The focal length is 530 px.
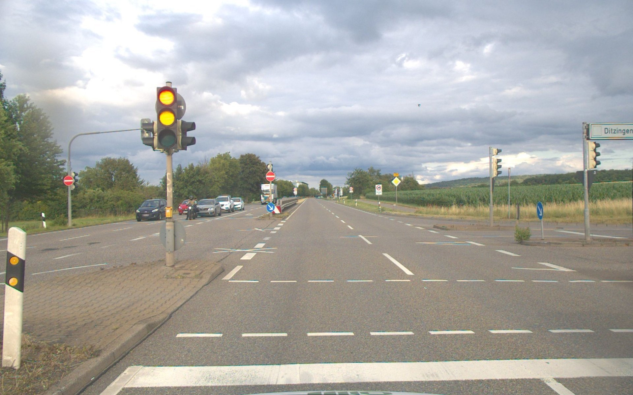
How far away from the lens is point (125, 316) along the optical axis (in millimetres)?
6489

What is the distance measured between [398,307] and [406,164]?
39.0 metres

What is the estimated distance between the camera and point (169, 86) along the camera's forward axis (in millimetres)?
10463

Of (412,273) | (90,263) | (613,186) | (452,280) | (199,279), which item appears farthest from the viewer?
(613,186)

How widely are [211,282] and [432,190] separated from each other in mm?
68728

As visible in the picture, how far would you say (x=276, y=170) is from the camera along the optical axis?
34.9 meters

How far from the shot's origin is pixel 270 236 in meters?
20.6

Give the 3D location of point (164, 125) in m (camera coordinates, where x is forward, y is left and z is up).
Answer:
(10.09, 2.98, 1.25)

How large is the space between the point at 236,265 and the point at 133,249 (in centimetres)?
608

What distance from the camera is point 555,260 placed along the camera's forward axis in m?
13.2

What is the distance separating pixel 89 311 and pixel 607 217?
3116cm

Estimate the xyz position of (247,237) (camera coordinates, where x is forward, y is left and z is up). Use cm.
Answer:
(1986, 279, -155)

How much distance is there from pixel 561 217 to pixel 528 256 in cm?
2097

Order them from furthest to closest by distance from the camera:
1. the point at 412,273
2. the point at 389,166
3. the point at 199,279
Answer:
the point at 389,166, the point at 412,273, the point at 199,279

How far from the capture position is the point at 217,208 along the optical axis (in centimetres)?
4404

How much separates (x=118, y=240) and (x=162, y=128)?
1212cm

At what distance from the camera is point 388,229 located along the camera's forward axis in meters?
25.1

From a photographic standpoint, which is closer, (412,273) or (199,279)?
(199,279)

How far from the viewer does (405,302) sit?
301 inches

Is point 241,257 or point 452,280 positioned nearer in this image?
point 452,280

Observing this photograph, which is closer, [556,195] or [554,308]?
[554,308]

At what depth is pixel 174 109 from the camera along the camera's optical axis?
10174 millimetres

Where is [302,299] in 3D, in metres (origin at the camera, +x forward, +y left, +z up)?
(7.99, 0.29, -1.50)
